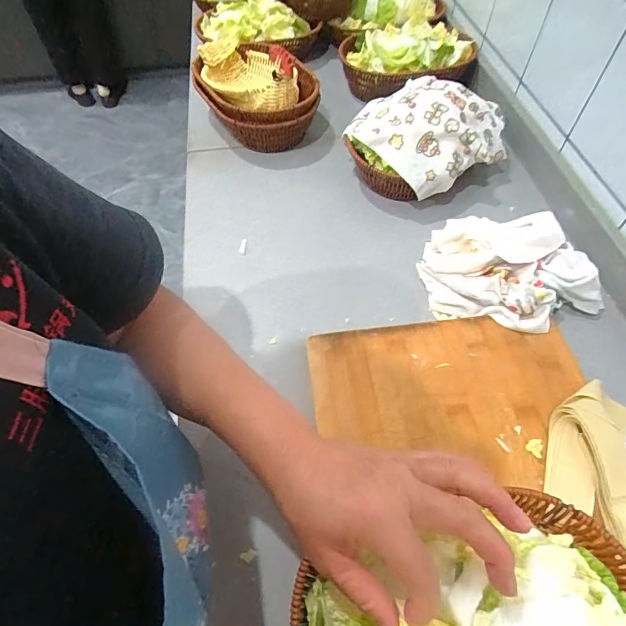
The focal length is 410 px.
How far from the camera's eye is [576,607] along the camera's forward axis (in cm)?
24.0

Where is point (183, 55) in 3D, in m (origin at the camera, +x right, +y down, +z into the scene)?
(-0.663, -1.318, 2.097)

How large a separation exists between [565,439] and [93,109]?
250.9 centimetres

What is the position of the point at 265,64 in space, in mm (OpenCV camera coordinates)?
(-81, -424, 698)

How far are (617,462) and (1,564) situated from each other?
1.413ft

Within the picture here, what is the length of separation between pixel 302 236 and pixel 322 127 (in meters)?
0.26

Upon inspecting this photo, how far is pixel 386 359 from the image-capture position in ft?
1.43

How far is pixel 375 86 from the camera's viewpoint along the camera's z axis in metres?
0.68

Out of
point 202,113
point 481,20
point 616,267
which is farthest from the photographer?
point 481,20

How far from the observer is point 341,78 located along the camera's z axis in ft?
2.36

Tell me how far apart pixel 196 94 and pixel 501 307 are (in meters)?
0.58

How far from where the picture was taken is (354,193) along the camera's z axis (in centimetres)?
61.1

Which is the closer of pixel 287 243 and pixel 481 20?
pixel 287 243

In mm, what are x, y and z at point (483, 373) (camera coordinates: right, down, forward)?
(177, 63, 424)

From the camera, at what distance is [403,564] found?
212 millimetres

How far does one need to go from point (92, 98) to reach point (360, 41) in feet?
6.65

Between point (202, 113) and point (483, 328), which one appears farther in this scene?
point (202, 113)

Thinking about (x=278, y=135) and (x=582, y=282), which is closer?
(x=582, y=282)

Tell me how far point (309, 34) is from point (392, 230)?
0.45m

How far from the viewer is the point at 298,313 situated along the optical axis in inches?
19.48

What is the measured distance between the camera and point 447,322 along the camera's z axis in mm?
461

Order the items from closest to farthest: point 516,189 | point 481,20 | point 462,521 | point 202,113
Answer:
point 462,521 → point 516,189 → point 202,113 → point 481,20

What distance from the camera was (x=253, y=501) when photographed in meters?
0.38
